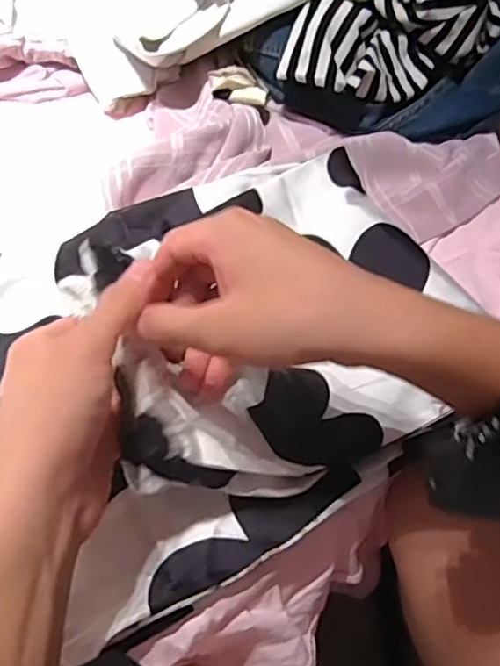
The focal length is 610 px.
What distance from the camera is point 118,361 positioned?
13.26 inches

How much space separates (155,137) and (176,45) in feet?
0.29

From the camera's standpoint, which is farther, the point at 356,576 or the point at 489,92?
the point at 489,92

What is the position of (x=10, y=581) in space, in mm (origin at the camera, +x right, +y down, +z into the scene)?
(-90, 93, 246)

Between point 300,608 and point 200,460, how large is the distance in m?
0.14

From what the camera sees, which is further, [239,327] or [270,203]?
[270,203]

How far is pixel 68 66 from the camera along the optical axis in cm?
58.5

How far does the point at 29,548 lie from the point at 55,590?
2.4 centimetres

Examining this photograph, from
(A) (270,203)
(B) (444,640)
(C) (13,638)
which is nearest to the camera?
(C) (13,638)

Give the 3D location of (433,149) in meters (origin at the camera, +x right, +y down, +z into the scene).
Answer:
(0.179, -0.179, 0.569)

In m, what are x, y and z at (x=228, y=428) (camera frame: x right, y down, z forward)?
(-0.011, 0.053, 0.350)

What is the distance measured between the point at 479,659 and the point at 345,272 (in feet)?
0.92

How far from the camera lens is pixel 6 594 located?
0.802 ft

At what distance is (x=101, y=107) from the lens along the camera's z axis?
58.4cm

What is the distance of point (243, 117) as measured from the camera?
0.54 meters

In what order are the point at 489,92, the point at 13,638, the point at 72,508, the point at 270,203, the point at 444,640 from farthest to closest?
the point at 489,92, the point at 270,203, the point at 444,640, the point at 72,508, the point at 13,638

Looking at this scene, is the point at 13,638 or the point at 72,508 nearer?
the point at 13,638

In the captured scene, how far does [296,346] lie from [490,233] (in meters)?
0.33

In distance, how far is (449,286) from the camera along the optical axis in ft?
1.49

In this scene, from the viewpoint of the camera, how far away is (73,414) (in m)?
0.27

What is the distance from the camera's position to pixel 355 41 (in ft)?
1.75

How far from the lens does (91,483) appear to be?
28.8 cm

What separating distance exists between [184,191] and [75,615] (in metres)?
0.30
